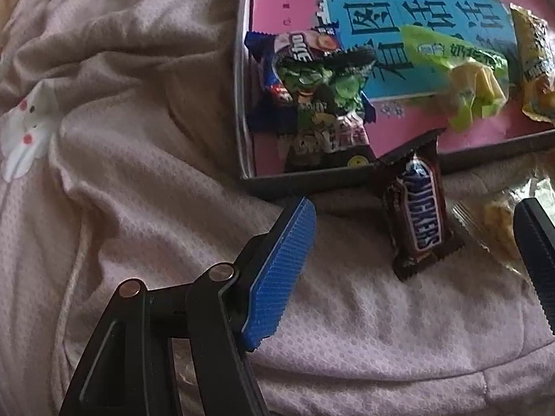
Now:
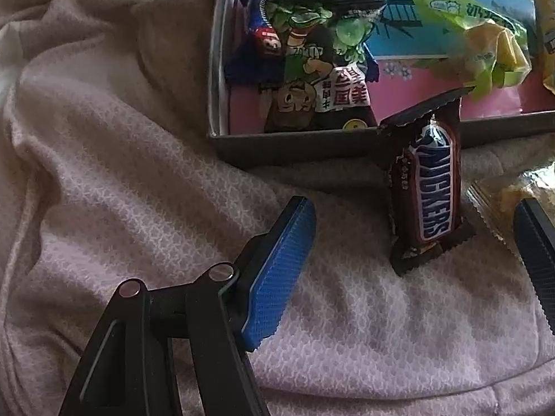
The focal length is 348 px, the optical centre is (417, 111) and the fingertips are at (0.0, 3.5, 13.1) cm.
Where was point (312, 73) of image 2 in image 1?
[319, 123]
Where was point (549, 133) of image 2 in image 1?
[528, 153]
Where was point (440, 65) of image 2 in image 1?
[429, 102]
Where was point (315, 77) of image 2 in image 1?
[322, 126]
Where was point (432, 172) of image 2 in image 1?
[418, 197]
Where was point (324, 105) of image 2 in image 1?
[331, 147]
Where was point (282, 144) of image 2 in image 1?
[300, 180]
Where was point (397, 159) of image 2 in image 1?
[389, 188]
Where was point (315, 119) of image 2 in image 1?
[325, 159]
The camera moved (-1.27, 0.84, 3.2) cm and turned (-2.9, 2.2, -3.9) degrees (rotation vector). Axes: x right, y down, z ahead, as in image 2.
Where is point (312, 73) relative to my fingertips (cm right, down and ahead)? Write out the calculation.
In image 1: (319, 123)
Lens distortion: too large to triangulate
Depth ≈ 12.2 cm
Right of the camera = (x - centre x) × depth / focal length = (312 - 417) × 12.2 / 348 = -3.7 cm
Down from the camera = (y - centre y) × depth / focal length = (73 - 111) × 12.2 / 348 = -1.3 cm
Offset = (right, down, depth) - fingertips = (-3.7, -1.3, 12.2) - (0.0, 3.5, 13.1) = (-3.7, -4.8, -0.9) cm
Between the fingers? no
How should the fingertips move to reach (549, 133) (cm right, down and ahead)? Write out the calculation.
In image 1: (528, 153)
Lens distortion: small
Without the rotation = (528, 153) rotated by (2.9, -2.2, 3.9) degrees = (510, 142)
Shift in x = 510 - 549 = -39 px
Pixels from centre = 510 - 417 = 93 px
Depth = (focal length × move right - pixels from centre × move ahead) / shift = (348 × (-1.27) - 93 × 3.2) / (-39) = (-441.96 - 297.6) / (-39) = -739.56 / (-39) = 19.0 cm
Right of the camera ≈ 7.6 cm
Down from the camera ≈ 1.2 cm
Offset = (right, down, depth) - fingertips = (7.6, 1.2, 19.0) - (0.0, 3.5, 13.1) = (7.6, -2.3, 5.9) cm
Between the fingers? no
